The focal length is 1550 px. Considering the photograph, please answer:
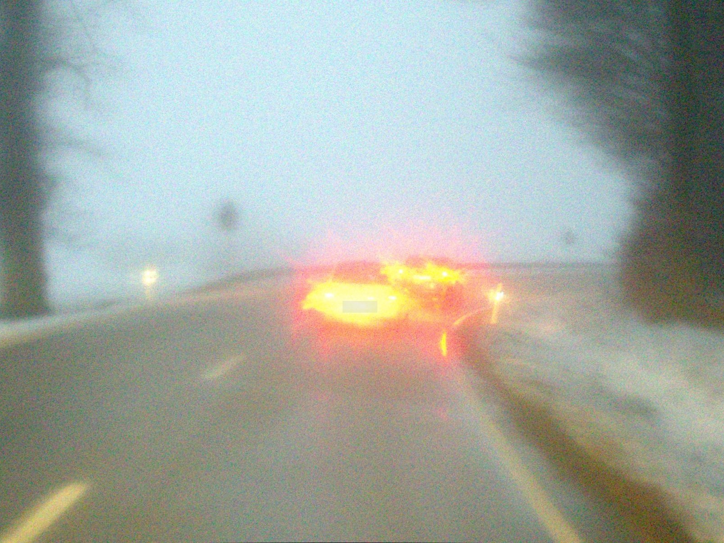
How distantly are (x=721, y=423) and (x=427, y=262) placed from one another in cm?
2808

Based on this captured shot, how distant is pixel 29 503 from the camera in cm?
914

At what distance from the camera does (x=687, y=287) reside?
3446 centimetres

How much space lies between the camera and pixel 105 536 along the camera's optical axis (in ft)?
27.4

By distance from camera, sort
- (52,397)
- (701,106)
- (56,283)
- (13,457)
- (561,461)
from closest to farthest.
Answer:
(13,457) < (561,461) < (52,397) < (701,106) < (56,283)

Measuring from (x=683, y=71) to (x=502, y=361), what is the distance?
14.1m

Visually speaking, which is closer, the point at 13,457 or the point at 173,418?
the point at 13,457

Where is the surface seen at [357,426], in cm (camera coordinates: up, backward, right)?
(-139, -1400, -4)

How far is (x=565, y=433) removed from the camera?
13.6m

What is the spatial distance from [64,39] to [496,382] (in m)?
21.6

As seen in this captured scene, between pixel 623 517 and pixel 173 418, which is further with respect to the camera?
pixel 173 418

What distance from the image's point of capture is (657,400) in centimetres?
1899

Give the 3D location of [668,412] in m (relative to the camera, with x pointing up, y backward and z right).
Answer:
(-1.60, -17.77, 3.49)

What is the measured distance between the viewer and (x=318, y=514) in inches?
366

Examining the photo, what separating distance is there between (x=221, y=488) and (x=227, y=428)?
11.6 ft

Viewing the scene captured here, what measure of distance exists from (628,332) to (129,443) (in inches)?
759

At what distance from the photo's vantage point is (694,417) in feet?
56.9

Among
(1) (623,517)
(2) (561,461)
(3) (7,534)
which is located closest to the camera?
(3) (7,534)

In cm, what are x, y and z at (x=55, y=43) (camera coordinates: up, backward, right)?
(552, -3766, -748)

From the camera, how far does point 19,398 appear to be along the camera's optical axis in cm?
1527

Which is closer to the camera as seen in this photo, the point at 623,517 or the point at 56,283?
the point at 623,517

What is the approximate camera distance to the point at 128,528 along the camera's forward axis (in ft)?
28.2

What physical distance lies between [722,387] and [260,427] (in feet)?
24.1
